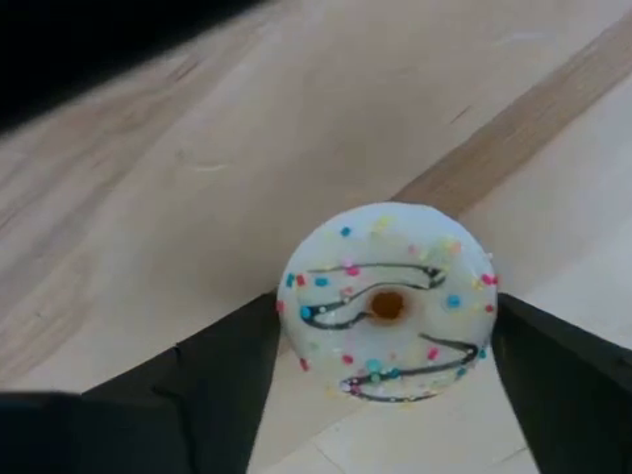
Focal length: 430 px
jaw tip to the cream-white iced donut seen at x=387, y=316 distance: 1.6 cm.
